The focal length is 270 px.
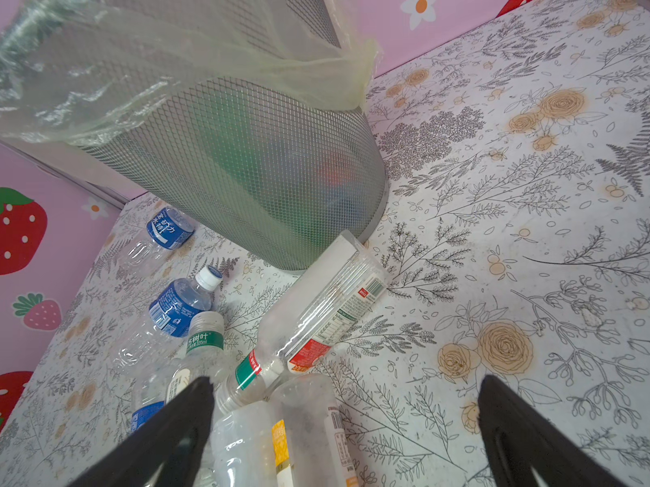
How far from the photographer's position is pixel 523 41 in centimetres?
35.9

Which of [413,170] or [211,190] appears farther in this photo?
[413,170]

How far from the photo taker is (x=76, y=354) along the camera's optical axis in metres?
0.56

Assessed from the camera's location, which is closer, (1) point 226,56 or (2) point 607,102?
(1) point 226,56

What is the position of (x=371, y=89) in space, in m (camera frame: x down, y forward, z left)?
(-0.267, 0.494, -0.087)

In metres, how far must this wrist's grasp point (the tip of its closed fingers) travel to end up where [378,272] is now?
0.16

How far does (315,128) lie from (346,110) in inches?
1.50

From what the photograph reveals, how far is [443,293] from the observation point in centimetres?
25.9

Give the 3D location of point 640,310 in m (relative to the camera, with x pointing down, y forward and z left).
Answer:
(0.046, 0.181, -0.229)

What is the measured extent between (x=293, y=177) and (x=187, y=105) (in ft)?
0.29

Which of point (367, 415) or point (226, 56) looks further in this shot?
point (367, 415)

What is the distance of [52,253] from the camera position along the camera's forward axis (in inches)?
28.79

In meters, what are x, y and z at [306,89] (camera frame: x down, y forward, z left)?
(-0.102, 0.193, 0.013)

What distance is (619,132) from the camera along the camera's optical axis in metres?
0.24

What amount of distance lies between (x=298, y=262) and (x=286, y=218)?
0.260 feet

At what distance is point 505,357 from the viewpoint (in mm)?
211

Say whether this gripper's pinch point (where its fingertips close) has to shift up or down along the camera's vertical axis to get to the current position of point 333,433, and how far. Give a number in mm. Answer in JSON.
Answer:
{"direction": "down", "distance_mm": 93}

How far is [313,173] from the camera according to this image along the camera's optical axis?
0.24 metres

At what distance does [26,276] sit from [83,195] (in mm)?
238

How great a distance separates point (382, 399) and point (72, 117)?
287mm

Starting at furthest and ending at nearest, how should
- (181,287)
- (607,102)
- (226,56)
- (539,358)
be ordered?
(181,287), (607,102), (539,358), (226,56)

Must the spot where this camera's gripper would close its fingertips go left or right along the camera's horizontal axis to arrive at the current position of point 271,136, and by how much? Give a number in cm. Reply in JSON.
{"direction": "left", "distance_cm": 4.5}

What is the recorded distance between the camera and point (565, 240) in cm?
22.5

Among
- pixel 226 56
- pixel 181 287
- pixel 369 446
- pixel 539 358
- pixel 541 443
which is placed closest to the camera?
pixel 541 443

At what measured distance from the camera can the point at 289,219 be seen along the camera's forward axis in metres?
0.27

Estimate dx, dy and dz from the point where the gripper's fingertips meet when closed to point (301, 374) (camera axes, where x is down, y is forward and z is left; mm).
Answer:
(72, 179, 28)

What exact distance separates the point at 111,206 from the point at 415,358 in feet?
3.19
